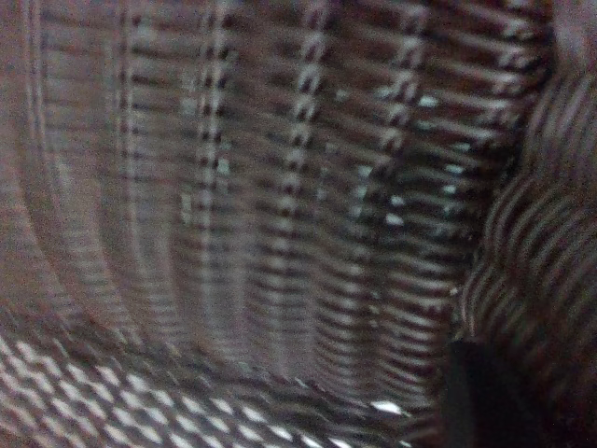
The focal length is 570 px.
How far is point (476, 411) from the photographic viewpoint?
9.7 centimetres

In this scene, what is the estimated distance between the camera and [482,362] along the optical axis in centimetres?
11.1

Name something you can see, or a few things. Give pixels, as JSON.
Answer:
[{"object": "dark weave", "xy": [280, 186]}]

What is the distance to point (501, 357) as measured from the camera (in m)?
0.12

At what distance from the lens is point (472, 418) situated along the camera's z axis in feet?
0.32
